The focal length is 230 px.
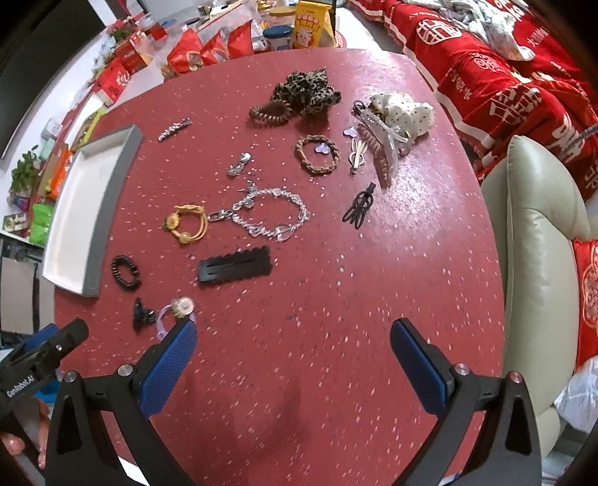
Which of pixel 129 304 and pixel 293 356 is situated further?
pixel 129 304

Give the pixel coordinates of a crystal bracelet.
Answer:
(269,217)

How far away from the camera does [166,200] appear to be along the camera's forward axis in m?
0.270

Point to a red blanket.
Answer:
(504, 75)

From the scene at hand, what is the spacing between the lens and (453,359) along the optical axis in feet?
0.639

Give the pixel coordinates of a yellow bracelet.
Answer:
(187,222)

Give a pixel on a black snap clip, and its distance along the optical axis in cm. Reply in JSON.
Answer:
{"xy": [234, 268], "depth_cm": 23.6}

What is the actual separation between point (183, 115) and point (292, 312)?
0.358 metres

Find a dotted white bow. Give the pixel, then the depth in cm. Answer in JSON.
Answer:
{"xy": [405, 112], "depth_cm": 23.2}

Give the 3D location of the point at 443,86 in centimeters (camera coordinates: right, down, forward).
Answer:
(70.2, -78.6, 67.7)

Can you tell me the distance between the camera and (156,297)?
243 millimetres

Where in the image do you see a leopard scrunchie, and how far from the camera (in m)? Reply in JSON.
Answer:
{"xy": [306, 94], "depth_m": 0.251}

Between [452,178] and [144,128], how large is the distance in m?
0.516

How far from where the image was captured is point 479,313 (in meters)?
0.201

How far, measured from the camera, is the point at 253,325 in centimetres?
22.6

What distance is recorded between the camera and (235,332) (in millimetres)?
226

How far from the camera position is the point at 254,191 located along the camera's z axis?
0.836 ft

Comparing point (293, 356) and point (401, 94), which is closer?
point (293, 356)

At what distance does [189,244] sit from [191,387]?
0.170 m

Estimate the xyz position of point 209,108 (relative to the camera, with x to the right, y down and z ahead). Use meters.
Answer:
(-0.137, -0.239, 0.302)

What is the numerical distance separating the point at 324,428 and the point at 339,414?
24 millimetres

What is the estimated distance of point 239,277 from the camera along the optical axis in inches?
9.26

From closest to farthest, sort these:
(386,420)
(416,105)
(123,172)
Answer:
1. (386,420)
2. (416,105)
3. (123,172)
